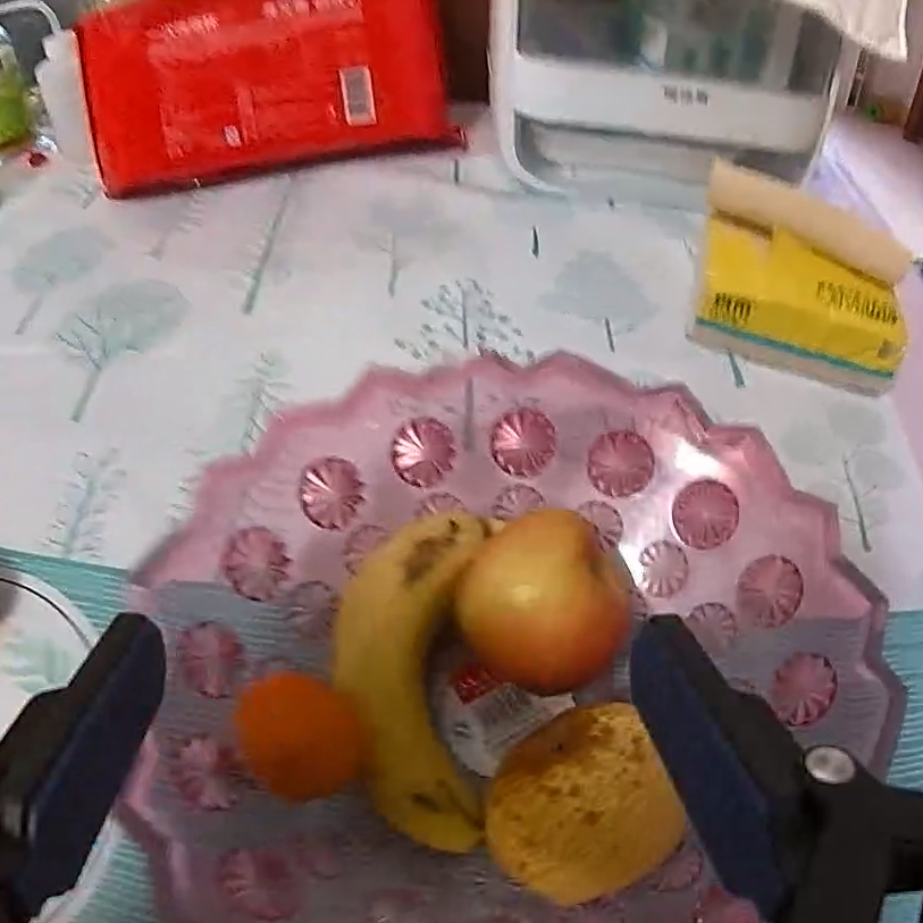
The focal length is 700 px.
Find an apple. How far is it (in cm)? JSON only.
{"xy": [543, 601], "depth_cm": 22.7}
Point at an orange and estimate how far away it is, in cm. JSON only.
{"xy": [299, 733], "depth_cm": 20.3}
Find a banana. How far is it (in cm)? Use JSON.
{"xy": [395, 674], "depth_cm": 23.9}
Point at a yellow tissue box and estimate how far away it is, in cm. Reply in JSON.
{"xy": [804, 300], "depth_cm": 34.3}
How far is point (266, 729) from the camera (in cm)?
20.6
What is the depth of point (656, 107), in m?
0.407
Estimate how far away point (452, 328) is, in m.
0.408
